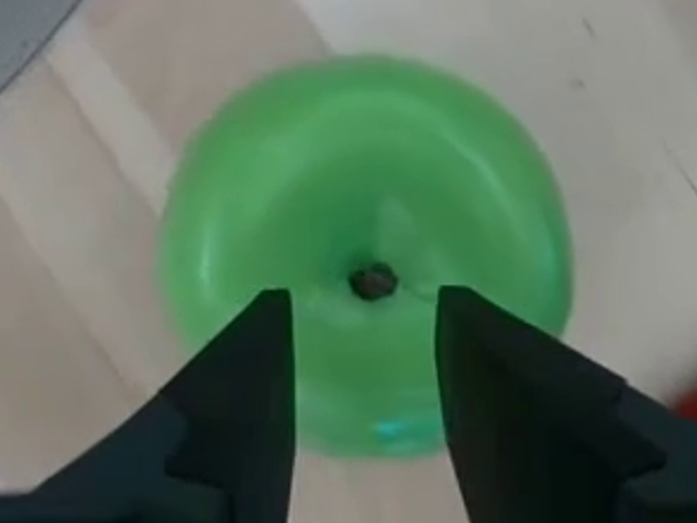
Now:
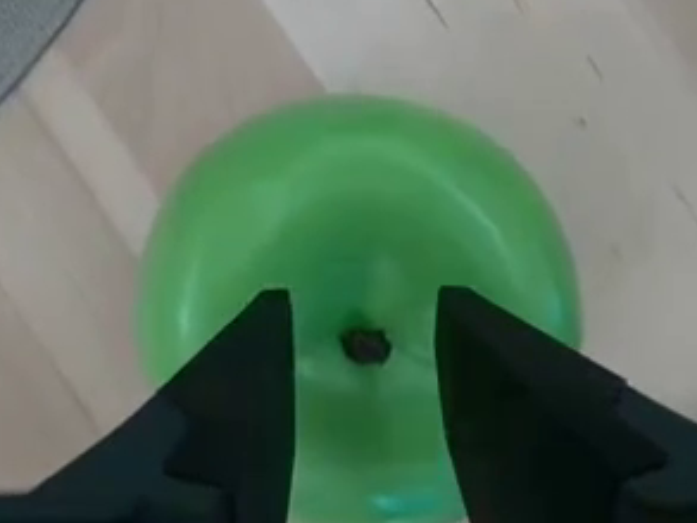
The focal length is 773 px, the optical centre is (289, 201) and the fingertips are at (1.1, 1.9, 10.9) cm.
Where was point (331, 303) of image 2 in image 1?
[341, 247]
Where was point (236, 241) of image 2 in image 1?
[251, 194]
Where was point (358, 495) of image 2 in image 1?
[360, 422]
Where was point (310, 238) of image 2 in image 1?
[321, 189]
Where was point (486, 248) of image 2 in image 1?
[486, 198]
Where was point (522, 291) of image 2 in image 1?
[519, 238]
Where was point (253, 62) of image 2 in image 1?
[262, 24]
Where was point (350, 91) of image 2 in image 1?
[357, 50]
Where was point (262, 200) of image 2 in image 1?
[275, 155]
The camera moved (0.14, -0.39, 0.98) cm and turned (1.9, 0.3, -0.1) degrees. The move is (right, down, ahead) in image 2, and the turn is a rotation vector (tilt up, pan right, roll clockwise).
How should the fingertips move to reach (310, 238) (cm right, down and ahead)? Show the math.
Match in image 1: (321, 189)
Lens distortion: small
Corrected for the turn = (321, 189) rotated by (-1.9, -0.3, 0.1) degrees = (317, 215)
Shift in y = 215 - 238 = -23 px
Pixels from centre = 215 - 201 = 14 px
Depth = (focal length × move down - pixels from centre × move ahead) / shift = (773 × (-0.39) - 14 × 0.98) / (-23) = (-301.47 - 13.72) / (-23) = -315.19 / (-23) = 13.7 cm
Right of the camera = (x - centre x) × depth / focal length = (310 - 289) × 13.7 / 773 = 0.4 cm
Down from the camera = (y - centre y) × depth / focal length = (238 - 201) × 13.7 / 773 = 0.7 cm
From the fingertips = (right, down, depth) - fingertips = (0.4, 0.7, 13.7) - (1.1, 1.9, 10.9) = (-0.7, -1.2, 2.8) cm
Between the fingers? no
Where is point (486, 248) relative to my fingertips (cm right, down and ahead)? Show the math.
Match in image 1: (486, 198)
Lens distortion: small
Corrected for the turn = (486, 198) rotated by (-1.9, -0.3, 0.1) degrees = (482, 224)
Shift in y = 224 - 248 = -24 px
Pixels from centre = 224 - 201 = 23 px
Depth = (focal length × move down - pixels from centre × move ahead) / shift = (773 × (-0.39) - 23 × 0.98) / (-24) = (-301.47 - 22.54) / (-24) = -324.01 / (-24) = 13.5 cm
Right of the camera = (x - centre x) × depth / focal length = (486 - 289) × 13.5 / 773 = 3.4 cm
Down from the camera = (y - centre y) × depth / focal length = (248 - 201) × 13.5 / 773 = 0.8 cm
From the fingertips = (right, down, depth) - fingertips = (3.4, 0.8, 13.5) - (1.1, 1.9, 10.9) = (2.3, -1.1, 2.6) cm
Between the fingers? no
